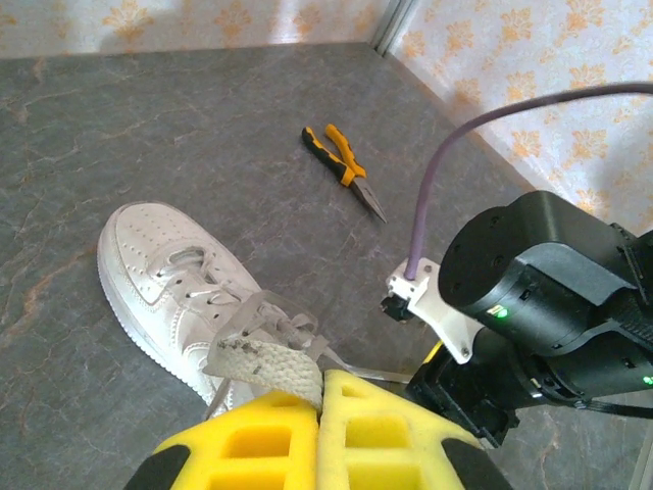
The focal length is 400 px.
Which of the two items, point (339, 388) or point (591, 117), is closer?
point (339, 388)

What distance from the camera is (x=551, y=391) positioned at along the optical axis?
0.756 ft

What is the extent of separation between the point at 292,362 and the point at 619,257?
170mm

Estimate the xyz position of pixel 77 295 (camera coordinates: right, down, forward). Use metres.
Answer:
(-0.185, 0.037, 0.301)

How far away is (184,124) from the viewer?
0.45 meters

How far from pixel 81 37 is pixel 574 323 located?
53.6 centimetres

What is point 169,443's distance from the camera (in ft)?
0.21

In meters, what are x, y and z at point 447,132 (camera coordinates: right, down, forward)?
(0.212, -0.192, 0.675)

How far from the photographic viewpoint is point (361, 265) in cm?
42.6

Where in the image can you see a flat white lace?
(261,353)

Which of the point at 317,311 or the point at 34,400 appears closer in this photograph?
the point at 34,400

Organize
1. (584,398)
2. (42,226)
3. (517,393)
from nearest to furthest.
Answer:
(584,398)
(517,393)
(42,226)

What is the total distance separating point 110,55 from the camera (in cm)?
47.1

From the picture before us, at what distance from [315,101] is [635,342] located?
1.620 feet

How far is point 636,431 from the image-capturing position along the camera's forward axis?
17.12 inches

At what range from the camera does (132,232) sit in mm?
286

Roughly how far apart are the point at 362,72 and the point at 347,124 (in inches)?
6.61

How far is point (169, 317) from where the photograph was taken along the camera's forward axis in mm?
254
